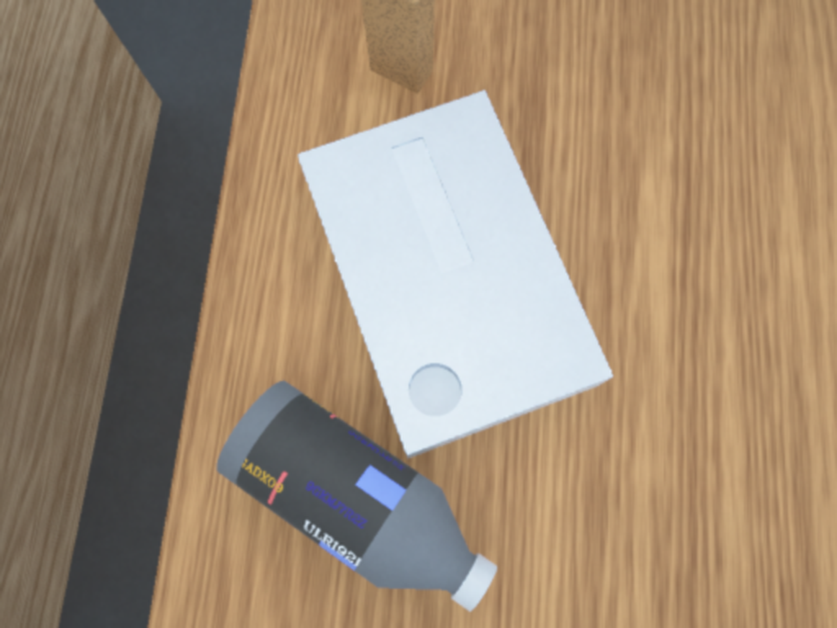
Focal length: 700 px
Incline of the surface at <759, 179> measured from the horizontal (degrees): 0
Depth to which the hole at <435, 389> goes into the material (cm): 1.5
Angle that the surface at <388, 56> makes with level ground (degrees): 90
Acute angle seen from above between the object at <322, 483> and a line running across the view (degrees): 34
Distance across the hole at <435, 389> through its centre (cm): 3.3
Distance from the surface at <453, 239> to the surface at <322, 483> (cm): 17.7
